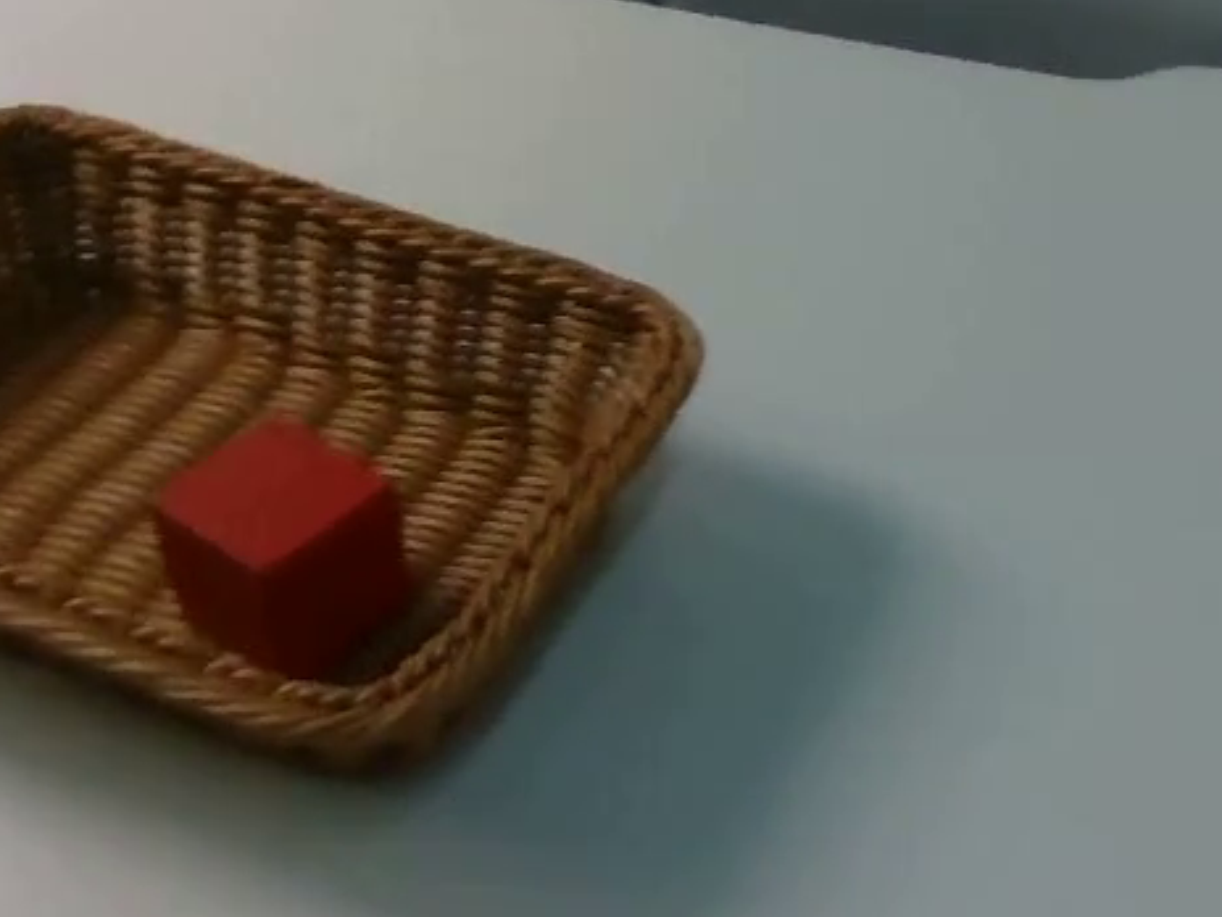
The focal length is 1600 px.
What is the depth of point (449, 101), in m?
0.71
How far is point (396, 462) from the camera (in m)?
0.55
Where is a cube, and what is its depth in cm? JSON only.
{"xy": [277, 528], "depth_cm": 45.0}
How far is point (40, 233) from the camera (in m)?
0.59
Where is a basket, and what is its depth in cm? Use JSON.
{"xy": [132, 293], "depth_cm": 59.9}
